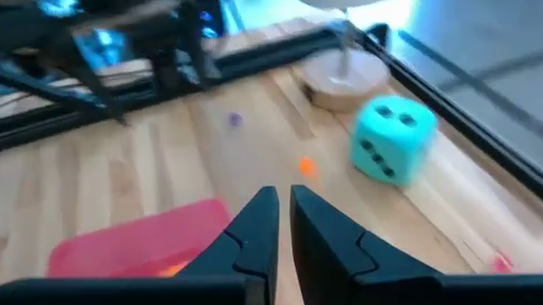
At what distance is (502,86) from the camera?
1.934m

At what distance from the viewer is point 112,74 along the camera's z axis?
0.691 meters

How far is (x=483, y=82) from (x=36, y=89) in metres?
2.101

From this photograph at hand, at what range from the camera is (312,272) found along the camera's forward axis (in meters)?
0.081

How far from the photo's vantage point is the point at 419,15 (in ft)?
8.595

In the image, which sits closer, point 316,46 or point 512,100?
point 316,46

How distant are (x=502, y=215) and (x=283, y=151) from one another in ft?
0.910

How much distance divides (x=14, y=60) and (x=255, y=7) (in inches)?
111.60

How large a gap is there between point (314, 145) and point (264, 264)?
1.535ft

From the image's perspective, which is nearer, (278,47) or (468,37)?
(278,47)

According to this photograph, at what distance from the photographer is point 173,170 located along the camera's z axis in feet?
1.686

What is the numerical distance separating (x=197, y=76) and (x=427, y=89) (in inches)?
15.78

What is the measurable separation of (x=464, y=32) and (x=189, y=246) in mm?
2554

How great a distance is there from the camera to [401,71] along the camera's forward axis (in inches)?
23.93

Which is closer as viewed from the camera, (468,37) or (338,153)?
(338,153)

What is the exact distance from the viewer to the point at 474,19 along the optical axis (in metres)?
2.488

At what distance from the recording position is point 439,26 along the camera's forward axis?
8.091 feet

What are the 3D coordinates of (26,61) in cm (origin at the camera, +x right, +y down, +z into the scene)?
(-18.1, -6.7, 25.3)

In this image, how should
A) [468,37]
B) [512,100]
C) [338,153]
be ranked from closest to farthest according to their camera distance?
[338,153]
[512,100]
[468,37]

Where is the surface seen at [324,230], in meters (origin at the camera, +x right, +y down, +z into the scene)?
(0.011, 0.016, 0.075)

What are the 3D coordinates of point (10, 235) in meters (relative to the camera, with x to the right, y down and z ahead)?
(-0.346, 0.110, 0.457)

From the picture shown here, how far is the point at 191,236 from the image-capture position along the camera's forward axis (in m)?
0.407

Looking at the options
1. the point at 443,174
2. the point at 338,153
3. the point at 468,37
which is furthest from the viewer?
the point at 468,37
